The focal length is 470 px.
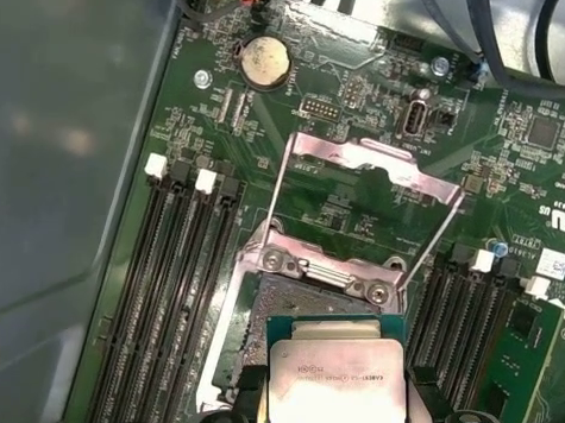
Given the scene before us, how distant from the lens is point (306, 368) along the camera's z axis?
5.94 inches

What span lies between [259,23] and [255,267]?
0.10m

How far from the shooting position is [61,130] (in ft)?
0.47

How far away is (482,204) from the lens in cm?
19.9

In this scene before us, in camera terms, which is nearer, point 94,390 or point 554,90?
point 554,90

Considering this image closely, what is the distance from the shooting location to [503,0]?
205mm

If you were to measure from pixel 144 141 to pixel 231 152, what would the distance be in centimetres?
3.8

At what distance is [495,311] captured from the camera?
196 millimetres

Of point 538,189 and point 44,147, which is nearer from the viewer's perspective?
point 44,147

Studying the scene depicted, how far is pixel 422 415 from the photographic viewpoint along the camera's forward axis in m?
0.12

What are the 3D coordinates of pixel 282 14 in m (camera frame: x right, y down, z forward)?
(0.000, -0.083, 0.198)

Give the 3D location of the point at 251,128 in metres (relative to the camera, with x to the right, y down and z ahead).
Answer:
(-0.013, -0.035, 0.202)

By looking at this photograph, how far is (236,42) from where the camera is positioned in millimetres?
198

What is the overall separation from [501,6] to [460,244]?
0.11 m

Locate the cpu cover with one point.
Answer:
[368,163]

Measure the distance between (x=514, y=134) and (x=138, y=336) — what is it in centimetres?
18.3

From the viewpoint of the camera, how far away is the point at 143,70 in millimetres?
189

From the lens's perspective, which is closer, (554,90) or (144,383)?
(554,90)
